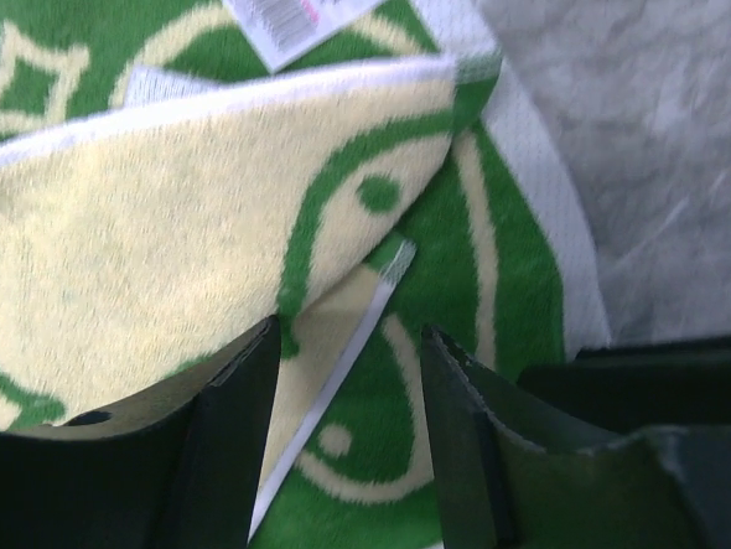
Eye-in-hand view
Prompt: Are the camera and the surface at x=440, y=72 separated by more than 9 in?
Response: No

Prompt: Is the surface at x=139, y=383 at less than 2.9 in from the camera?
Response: No

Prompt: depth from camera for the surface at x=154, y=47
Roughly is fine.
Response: 6 in

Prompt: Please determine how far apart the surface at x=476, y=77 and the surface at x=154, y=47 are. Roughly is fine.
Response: 4 in

